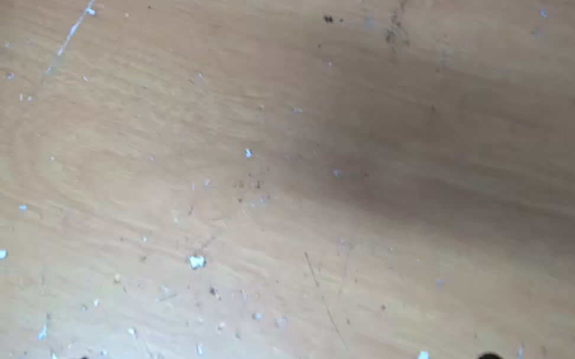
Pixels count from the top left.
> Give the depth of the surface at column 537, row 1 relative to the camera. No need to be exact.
21 cm
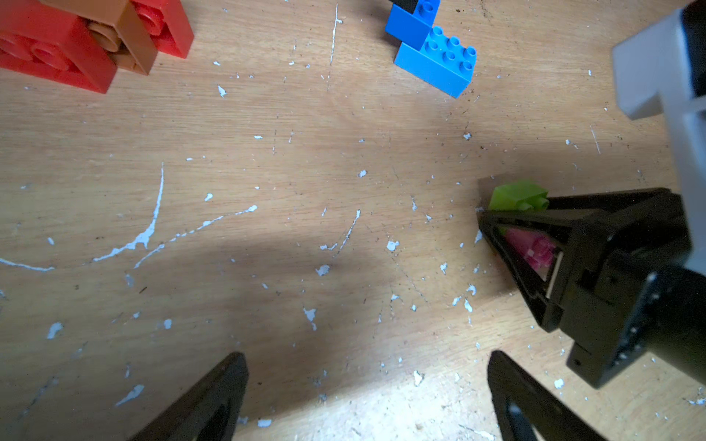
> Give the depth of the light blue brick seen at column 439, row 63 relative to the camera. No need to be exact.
20 cm
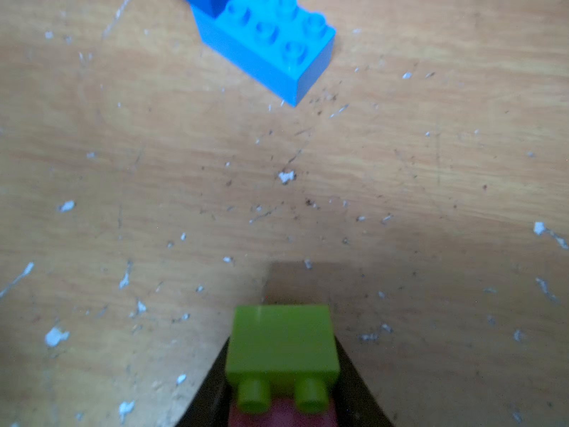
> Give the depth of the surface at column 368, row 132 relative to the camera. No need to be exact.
12 cm
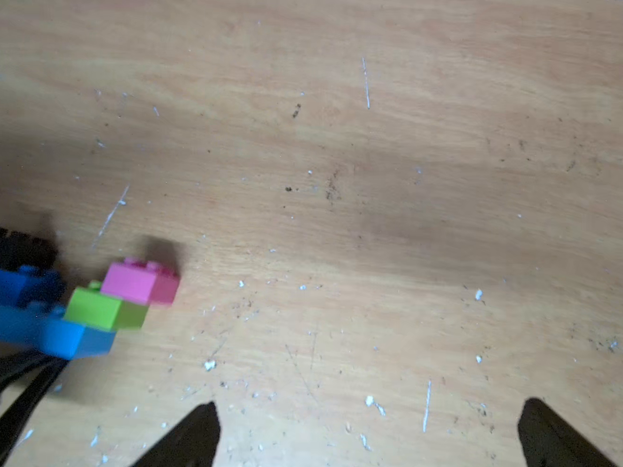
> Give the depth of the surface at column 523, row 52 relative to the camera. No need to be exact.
29 cm
